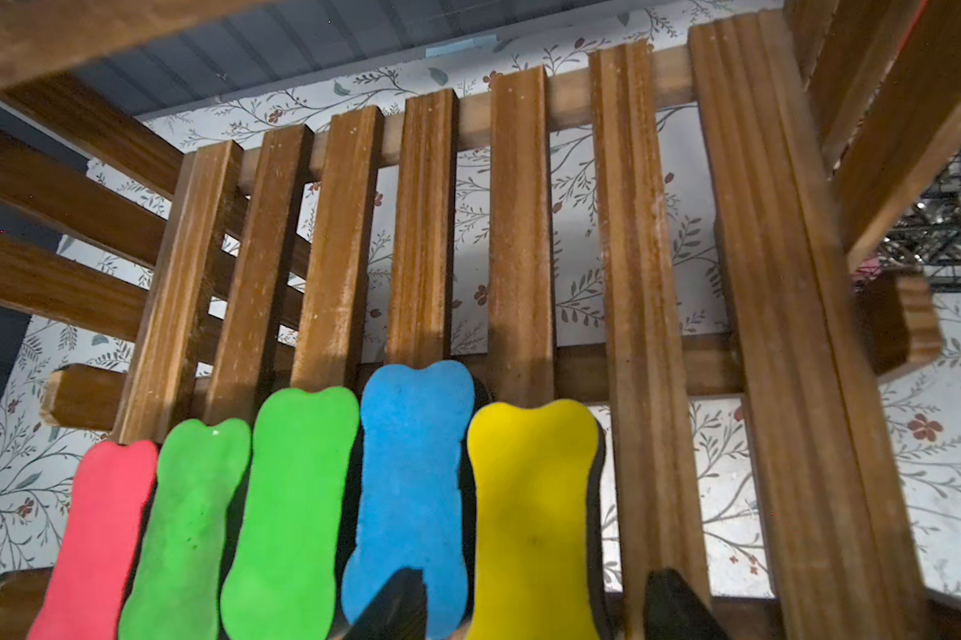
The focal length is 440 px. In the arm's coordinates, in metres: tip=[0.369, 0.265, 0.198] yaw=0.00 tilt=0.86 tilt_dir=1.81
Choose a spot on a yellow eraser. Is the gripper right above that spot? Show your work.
Yellow eraser: pixel (531, 499)
Going straight down, the gripper lands at: (559, 581)
Gap right in the picture ≈ -0.007 m
Gap up in the picture ≈ 0.018 m
Picture right, in the arm's axes = (cos(yaw), sin(yaw)) = (cos(0.00), sin(0.00)) = (1.000, 0.000)
Picture up, in the arm's axes = (-sin(yaw), cos(yaw)) = (0.000, 1.000)
Move = gap right * picture right + gap up * picture up = -0.007 * (1.000, 0.000) + 0.018 * (0.000, 1.000) = (-0.007, 0.018) m
New position = tip + move = (0.369, 0.265) + (-0.007, 0.018) = (0.362, 0.283) m
Length of the move = sqrt((-0.007)^2 + 0.018^2) = 0.019 m
Lined up (within 0.02 m)? 0.019 < 0.02, so yes
